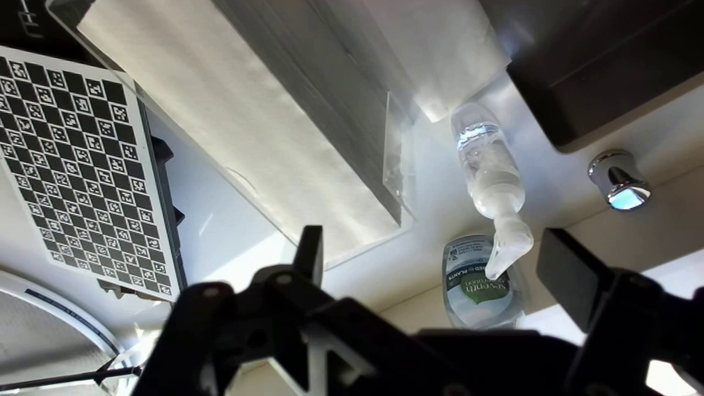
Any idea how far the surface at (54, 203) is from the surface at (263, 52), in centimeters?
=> 39.2cm
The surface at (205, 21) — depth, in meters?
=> 0.229m
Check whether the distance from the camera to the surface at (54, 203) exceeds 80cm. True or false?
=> false
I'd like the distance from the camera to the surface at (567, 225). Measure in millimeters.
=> 508mm
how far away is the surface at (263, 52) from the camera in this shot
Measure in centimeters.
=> 24.6cm
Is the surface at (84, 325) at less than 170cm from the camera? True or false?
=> true
